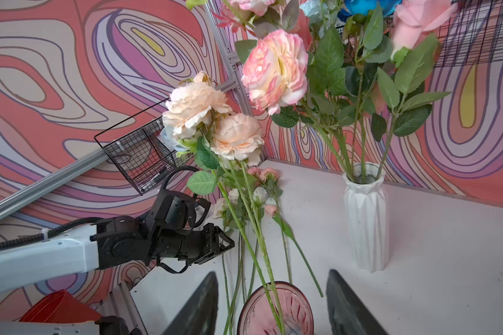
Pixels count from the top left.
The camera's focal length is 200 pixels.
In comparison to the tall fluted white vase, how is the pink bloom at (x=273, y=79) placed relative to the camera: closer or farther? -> Closer
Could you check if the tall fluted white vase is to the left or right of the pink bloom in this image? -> Right
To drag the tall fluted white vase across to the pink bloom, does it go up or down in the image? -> Up
